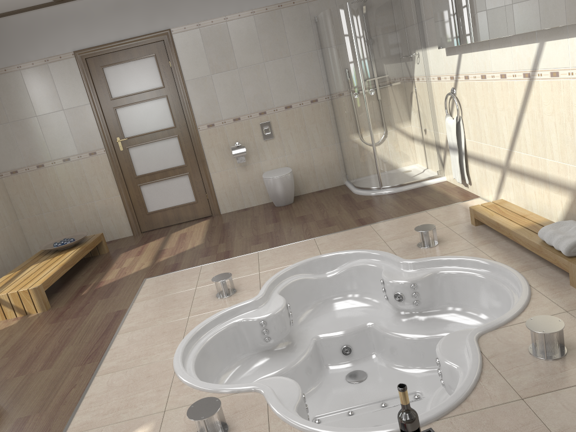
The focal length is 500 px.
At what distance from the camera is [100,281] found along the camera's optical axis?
4529 mm

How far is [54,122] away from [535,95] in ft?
15.7

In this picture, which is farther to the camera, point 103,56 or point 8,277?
point 103,56

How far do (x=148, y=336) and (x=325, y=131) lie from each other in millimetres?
3407

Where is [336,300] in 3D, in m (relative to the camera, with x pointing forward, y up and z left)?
(3.84, -0.65, -0.37)

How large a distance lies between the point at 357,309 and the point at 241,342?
3.15 feet

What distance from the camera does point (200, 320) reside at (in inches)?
128

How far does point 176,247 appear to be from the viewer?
16.5 feet

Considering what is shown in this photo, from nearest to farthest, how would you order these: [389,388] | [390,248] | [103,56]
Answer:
[389,388] < [390,248] < [103,56]

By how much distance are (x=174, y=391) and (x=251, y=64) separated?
3971 millimetres

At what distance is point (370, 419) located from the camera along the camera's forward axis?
2944mm

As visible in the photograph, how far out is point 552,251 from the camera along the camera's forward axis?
2759mm

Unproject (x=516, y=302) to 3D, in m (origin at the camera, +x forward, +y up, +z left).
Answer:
(2.69, -0.47, -1.23)

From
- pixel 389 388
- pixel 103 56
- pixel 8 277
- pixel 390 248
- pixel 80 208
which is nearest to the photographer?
pixel 389 388

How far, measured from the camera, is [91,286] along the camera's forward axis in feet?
14.6

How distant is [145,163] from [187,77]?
1097 millimetres

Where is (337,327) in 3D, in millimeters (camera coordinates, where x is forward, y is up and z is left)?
(3575, -796, -353)

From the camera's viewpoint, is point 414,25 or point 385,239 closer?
point 385,239

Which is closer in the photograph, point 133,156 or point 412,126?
point 412,126

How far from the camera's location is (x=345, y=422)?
2.97 meters

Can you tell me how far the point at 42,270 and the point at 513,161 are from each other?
4046 millimetres

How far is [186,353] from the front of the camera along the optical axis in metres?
2.93

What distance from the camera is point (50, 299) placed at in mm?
4357
